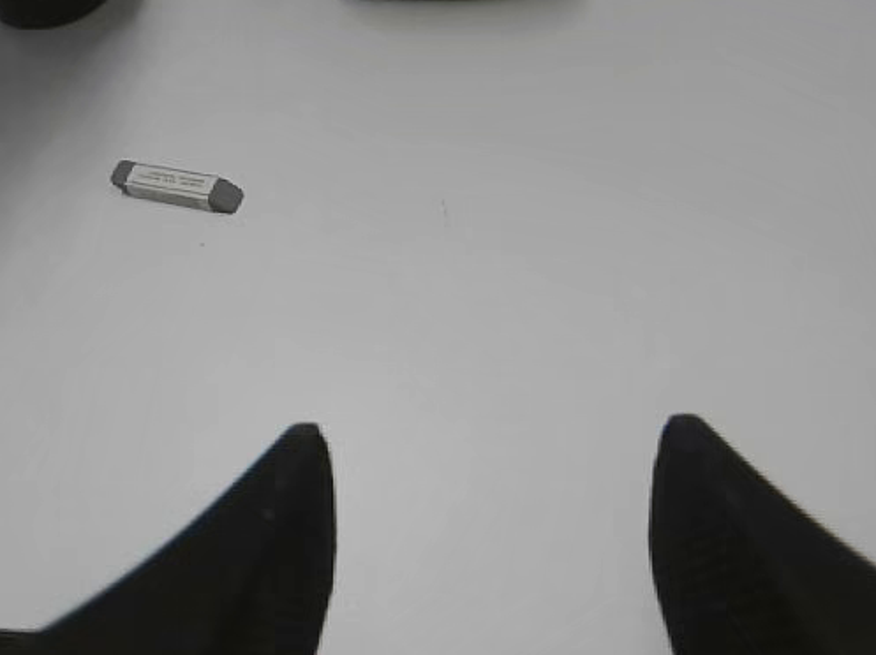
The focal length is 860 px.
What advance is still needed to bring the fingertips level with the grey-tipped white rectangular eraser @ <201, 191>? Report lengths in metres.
~0.327 m
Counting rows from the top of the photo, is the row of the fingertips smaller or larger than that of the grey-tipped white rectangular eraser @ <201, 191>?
Larger
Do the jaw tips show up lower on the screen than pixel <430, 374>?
Yes
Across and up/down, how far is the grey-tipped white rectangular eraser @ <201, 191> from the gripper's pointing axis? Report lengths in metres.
Left 0.142 m / down 0.054 m
